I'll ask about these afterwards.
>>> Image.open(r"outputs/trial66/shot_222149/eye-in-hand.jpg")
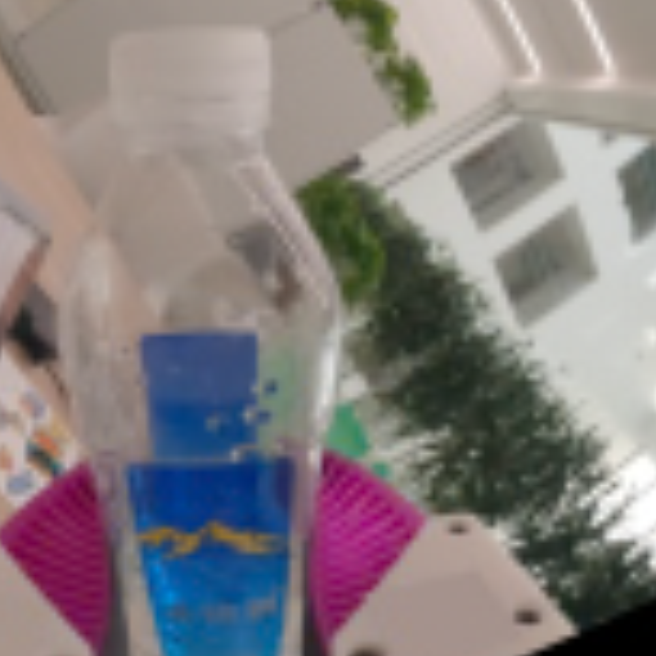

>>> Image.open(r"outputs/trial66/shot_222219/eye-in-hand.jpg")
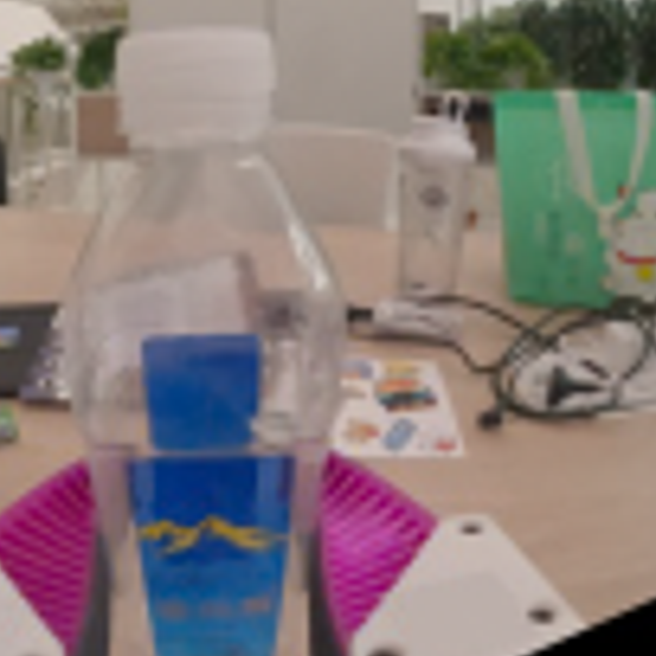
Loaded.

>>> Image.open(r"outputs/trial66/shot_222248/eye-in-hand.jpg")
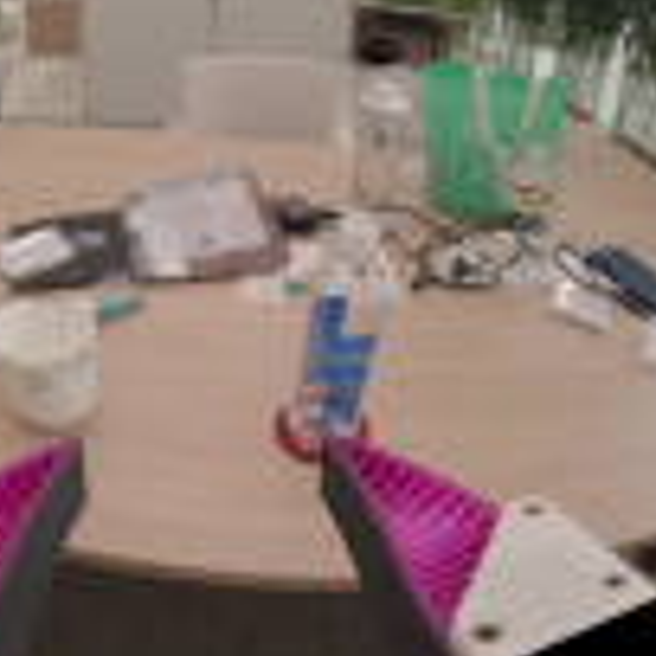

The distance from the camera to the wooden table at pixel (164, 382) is 55 cm.
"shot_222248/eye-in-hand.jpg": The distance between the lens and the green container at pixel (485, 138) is 90 cm.
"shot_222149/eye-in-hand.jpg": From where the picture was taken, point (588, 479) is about 272 cm away.
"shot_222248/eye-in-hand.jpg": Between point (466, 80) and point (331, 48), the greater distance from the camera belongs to point (331, 48).
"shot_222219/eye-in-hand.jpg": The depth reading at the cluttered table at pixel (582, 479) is 37 cm.
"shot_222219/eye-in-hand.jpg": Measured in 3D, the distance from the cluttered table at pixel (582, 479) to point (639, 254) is 35 cm.
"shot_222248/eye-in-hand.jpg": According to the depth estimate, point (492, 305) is 76 cm from the camera.
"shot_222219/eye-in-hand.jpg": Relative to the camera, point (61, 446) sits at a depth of 37 cm.
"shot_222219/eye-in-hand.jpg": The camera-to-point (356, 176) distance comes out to 103 cm.
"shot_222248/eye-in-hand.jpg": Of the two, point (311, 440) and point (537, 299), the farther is point (537, 299).
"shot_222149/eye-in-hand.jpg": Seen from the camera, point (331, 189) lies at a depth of 311 cm.
